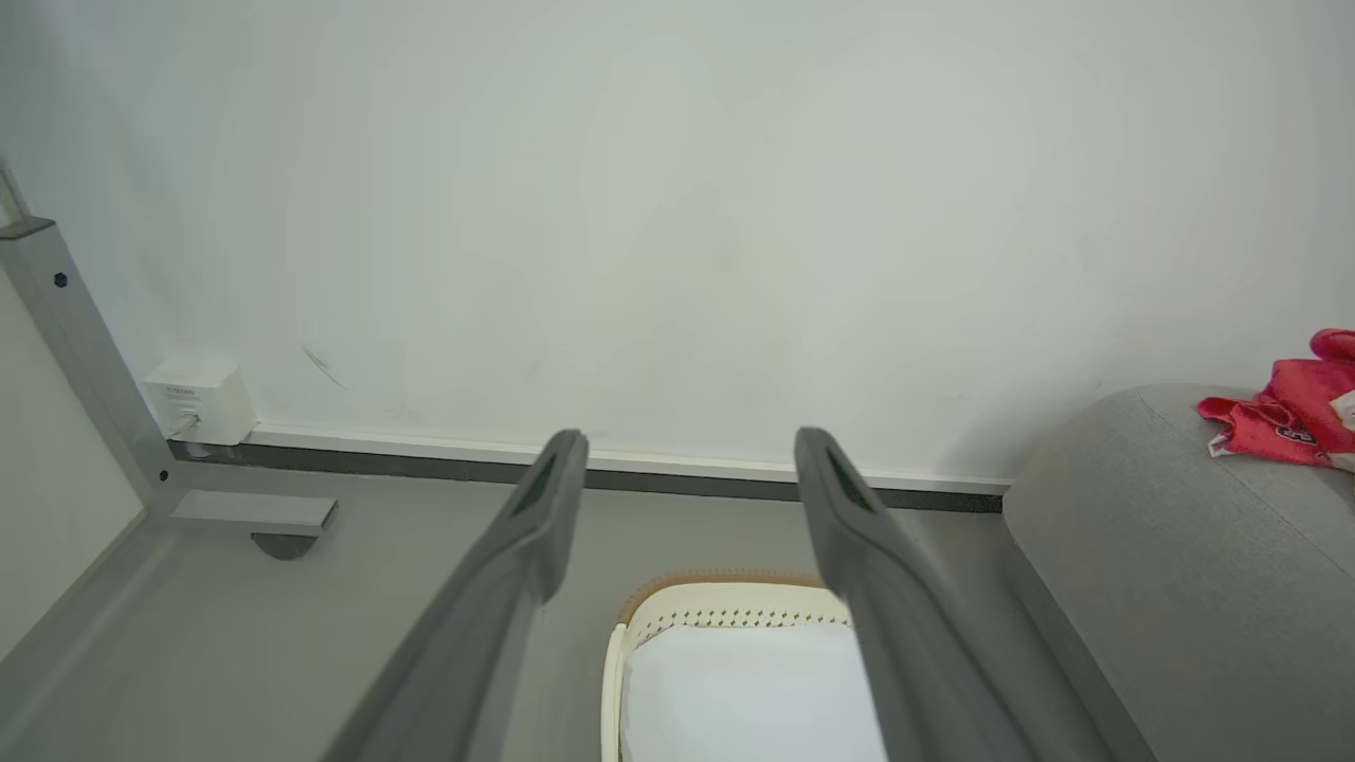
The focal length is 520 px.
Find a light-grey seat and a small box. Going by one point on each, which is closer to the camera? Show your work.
Light-grey seat: at (1182, 564), depth ~ 45.1 cm
Small box: at (195, 384), depth ~ 58.7 cm
Compare the depths: 45.1 < 58.7
Answer: light-grey seat
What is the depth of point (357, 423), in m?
0.685
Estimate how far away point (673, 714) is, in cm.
45.4
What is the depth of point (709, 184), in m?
0.535
